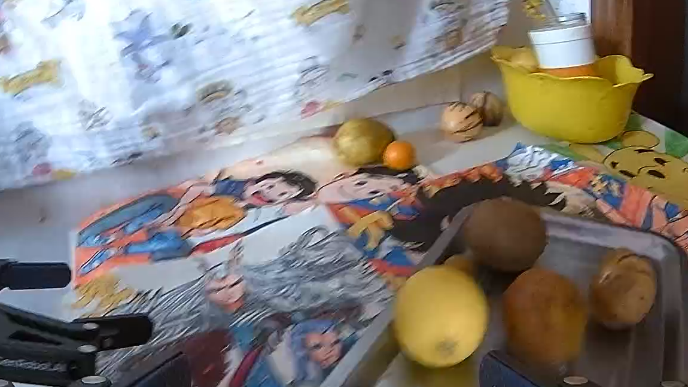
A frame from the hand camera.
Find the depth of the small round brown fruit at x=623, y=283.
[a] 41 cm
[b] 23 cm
[b] 23 cm

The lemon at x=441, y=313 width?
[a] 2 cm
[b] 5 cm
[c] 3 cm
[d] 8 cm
[b] 5 cm

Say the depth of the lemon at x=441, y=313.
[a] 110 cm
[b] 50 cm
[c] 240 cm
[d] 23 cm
[d] 23 cm

